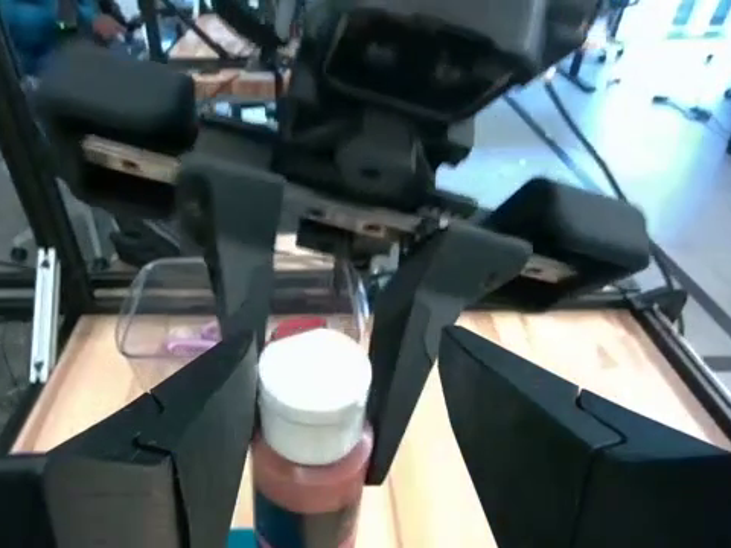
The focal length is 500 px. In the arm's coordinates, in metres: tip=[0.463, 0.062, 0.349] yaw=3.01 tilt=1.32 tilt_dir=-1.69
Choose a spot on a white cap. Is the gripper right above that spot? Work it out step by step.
White cap: at (325, 410)
Where the gripper would land: (358, 440)
Offset right in the image ≈ -0.008 m
Offset up in the image ≈ -0.011 m (as if seen from straight overhead; perspective puts the point's pixel above the landing spot)
Image right, in the arm's axes = (cos(yaw), sin(yaw)) = (cos(3.01), sin(3.01)) = (-0.991, 0.131)
Image up, in the arm's axes = (-sin(yaw), cos(yaw)) = (-0.131, -0.991)
Move = offset right × image right + offset up × image up = -0.008 × (-0.991, 0.131) + (-0.011) × (-0.131, -0.991) = (0.009, 0.010) m
Target = tip + move = (0.463, 0.062) + (0.009, 0.010) = (0.472, 0.072) m
Length of the move = √(0.009² + 0.010²) = 0.013 m
Lined up (within 0.02 m)? 0.013 < 0.02, so yes
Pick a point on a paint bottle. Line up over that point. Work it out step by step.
Paint bottle: at (311, 443)
Where the gripper would land: (358, 440)
Offset right in the image ≈ -0.010 m
Offset up in the image ≈ -0.012 m
Image right, in the arm's axes = (cos(yaw), sin(yaw)) = (cos(3.01), sin(3.01)) = (-0.991, 0.131)
Image up, in the arm's axes = (-sin(yaw), cos(yaw)) = (-0.131, -0.991)
Move = offset right × image right + offset up × image up = -0.010 × (-0.991, 0.131) + (-0.012) × (-0.131, -0.991) = (0.011, 0.011) m
Target = tip + move = (0.463, 0.062) + (0.011, 0.011) = (0.474, 0.073) m
Length of the move = √(0.011² + 0.011²) = 0.016 m
Lined up to begin with (within 0.02 m)? 0.016 < 0.02, so yes
